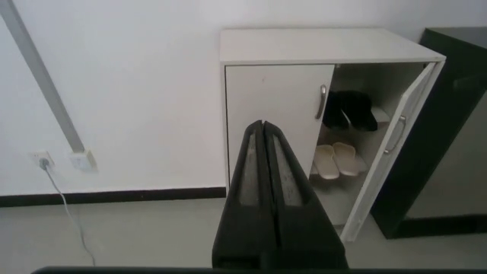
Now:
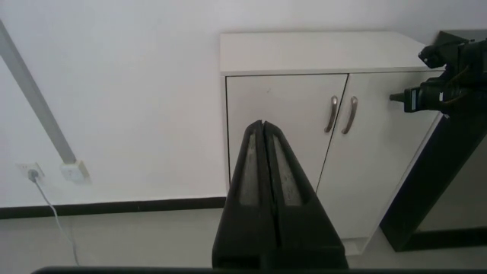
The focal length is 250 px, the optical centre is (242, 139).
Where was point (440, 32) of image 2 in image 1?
[426, 29]
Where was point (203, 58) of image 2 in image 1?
[205, 52]
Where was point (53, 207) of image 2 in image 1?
[63, 195]
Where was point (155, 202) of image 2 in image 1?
[158, 191]
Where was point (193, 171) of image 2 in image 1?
[195, 161]
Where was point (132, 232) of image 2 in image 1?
[136, 219]
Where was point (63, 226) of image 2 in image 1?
[72, 214]
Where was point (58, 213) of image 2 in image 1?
[67, 201]
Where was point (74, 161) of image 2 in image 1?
[82, 150]
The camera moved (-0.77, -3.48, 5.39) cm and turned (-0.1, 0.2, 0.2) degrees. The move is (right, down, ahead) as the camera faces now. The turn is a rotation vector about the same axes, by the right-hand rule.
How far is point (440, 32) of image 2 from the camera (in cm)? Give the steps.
Match in image 1: (426, 29)
Lens distortion: small
Without the rotation = (426, 29) rotated by (0.1, -0.2, -0.2) degrees = (424, 28)
Disparity in x = 424 - 440 = -16 px
Pixels from centre = 424 - 242 = 182 px
Depth = (focal length · move right - pixels from centre · move ahead) / disparity = (250 · (-0.77) - 182 · 5.39) / (-16) = (-192.5 - 980.98) / (-16) = -1173.48 / (-16) = 73.3 cm
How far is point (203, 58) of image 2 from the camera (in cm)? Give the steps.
Match in image 1: (205, 52)
Lens distortion: small
Without the rotation = (205, 52) rotated by (0.1, -0.2, -0.2) degrees = (204, 52)
Disparity in y = 52 - 58 = -6 px, too small to triangulate
Estimated depth ≈ 71.2 cm
